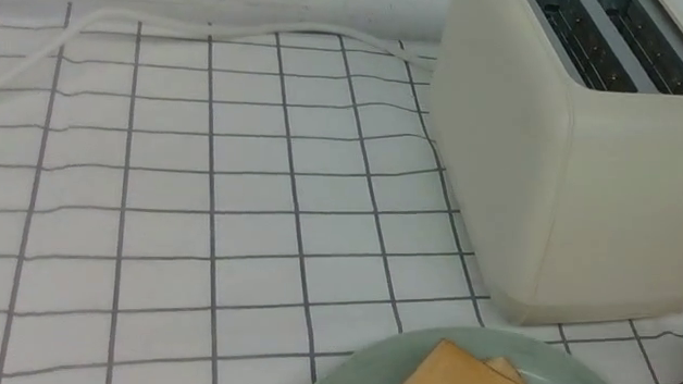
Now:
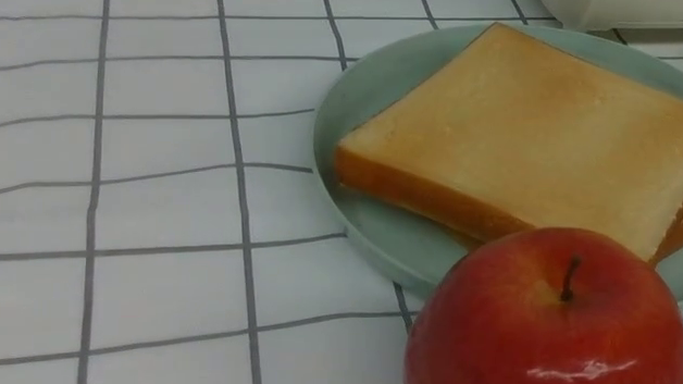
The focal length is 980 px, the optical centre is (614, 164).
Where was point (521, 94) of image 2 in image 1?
out of view
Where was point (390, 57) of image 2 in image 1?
[353, 367]
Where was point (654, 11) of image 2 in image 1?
[583, 314]
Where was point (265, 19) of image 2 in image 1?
[251, 308]
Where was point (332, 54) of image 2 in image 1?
[303, 350]
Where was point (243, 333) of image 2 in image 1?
out of view
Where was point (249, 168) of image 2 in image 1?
out of view
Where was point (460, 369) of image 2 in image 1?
out of view
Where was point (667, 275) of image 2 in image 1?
out of view
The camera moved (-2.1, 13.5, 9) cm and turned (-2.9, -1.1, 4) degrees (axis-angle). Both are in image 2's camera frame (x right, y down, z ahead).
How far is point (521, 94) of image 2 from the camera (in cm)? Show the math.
Same point in image 1: out of view, so can't triangulate
Depth ≈ 39.4 cm
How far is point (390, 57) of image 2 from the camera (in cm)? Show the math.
Same point in image 1: (353, 367)
Lens distortion: small
With the camera's turn undone = (353, 367) rotated by (2.9, 1.1, -4) degrees = (388, 332)
Shift in y = 332 − 57 = 275 px
Pixels from centre = 332 − 164 = 168 px
Depth = (focal length × move down − pixels from centre × move ahead) ÷ shift = (980 × 13.5 − 168 × 9) ÷ 275 = (13230 − 1512) ÷ 275 = 11718 ÷ 275 = 42.6 cm
